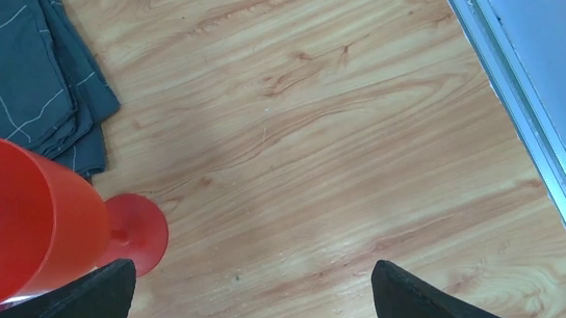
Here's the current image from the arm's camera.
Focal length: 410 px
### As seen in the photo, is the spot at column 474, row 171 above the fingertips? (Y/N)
Y

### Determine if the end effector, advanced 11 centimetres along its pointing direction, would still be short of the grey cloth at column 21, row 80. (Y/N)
Y

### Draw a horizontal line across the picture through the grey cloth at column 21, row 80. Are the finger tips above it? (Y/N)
N

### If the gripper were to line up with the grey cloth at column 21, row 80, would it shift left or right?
left

